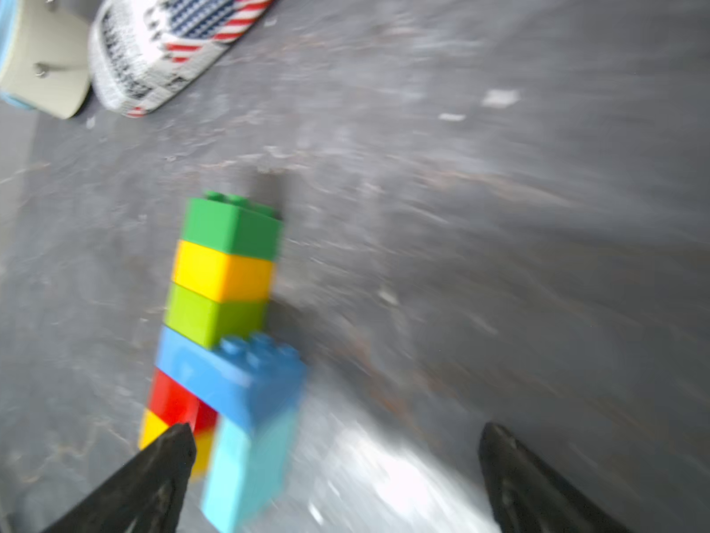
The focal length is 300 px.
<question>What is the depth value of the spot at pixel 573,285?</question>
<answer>9.8 cm</answer>
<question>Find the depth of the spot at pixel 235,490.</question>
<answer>11.1 cm</answer>
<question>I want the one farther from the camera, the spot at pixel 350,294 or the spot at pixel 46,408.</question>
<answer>the spot at pixel 46,408</answer>
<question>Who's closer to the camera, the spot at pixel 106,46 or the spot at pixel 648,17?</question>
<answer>the spot at pixel 648,17</answer>
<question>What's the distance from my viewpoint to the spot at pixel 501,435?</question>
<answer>8.6 cm</answer>
